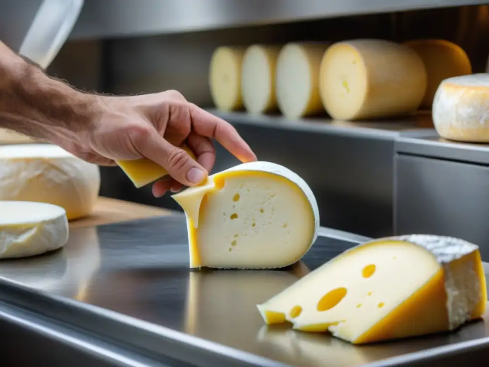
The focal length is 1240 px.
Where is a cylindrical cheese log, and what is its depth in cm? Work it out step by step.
Pixel: (371, 80)
Endpoints: (319, 80), (426, 79)
Size in pixels = sqrt((426 - 319)**2 + (80 - 79)**2) = 107 px
Physical size ~ 13.5 cm
Distance = focal length * physical size / size in pixels = 1240 * 13.5 / 107 = 156.4 cm
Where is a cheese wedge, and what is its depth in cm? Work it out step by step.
Pixel: (249, 217)
Endpoints: (186, 224), (317, 210)
Size in pixels = sqrt((317 - 186)**2 + (224 - 210)**2) = 132 px
Physical size ~ 13.2 cm
Distance = focal length * physical size / size in pixels = 1240 * 13.2 / 132 = 124.0 cm
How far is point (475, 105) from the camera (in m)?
1.302
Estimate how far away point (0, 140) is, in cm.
177.5
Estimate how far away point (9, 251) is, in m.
1.305
